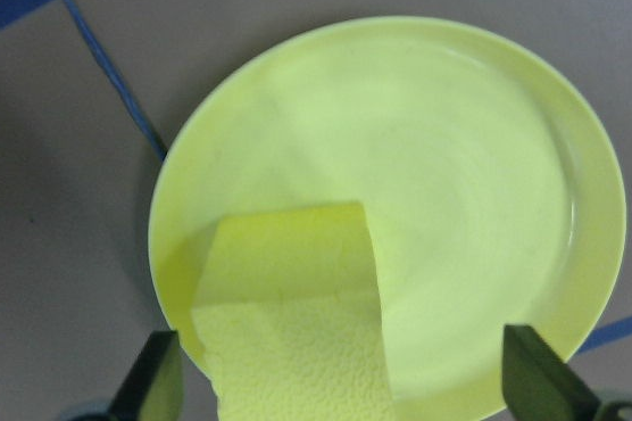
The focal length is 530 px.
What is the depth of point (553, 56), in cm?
20.9
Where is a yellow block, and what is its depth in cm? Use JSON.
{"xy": [297, 312], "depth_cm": 17.1}
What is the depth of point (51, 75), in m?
0.213
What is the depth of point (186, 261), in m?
0.225
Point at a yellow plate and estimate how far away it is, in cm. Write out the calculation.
Position in the image: (524, 183)
Edge pixels: (166, 161), (620, 260)
Apparent size = √((620 − 166)² + (260 − 161)²) = 465 px
Physical size ≈ 19.2 cm
Distance from the camera = focal length × physical size / apparent size = 530 × 19.2 / 465 = 21.9 cm
